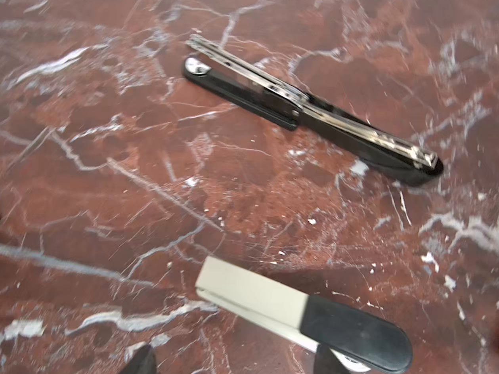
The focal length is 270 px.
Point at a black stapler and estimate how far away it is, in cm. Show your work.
Pixel: (311, 108)
Endpoints: (190, 56), (435, 179)
Apparent span = √((435 − 190)² + (179 − 56)²) = 274 px
Real span ≈ 28.3 cm
Depth = focal length × real span ÷ apparent span = 270 × 28.3 ÷ 274 = 27.9 cm
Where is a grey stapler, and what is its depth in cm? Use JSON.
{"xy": [303, 316], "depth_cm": 17.6}
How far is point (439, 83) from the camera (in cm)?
31.4
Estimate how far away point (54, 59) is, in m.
0.327
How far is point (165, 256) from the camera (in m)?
0.244
